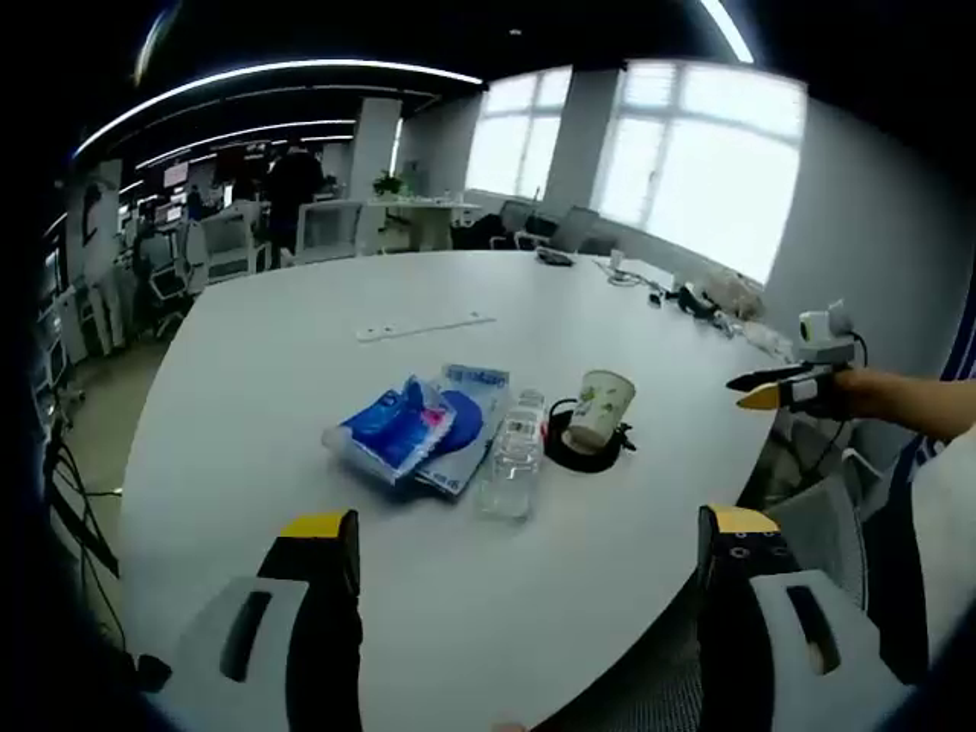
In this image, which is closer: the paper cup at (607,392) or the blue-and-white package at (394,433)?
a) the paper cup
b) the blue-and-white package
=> b) the blue-and-white package
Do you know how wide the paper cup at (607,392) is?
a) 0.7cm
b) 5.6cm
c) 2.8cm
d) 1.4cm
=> b) 5.6cm
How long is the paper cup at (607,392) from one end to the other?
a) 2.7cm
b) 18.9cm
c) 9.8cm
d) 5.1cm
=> c) 9.8cm
